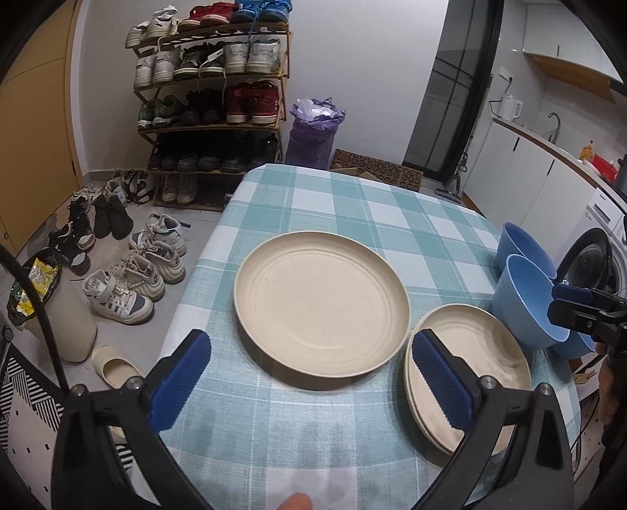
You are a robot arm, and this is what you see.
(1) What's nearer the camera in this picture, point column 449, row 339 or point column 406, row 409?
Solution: point column 406, row 409
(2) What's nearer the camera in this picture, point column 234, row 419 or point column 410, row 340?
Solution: point column 234, row 419
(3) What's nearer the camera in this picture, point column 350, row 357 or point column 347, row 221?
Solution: point column 350, row 357
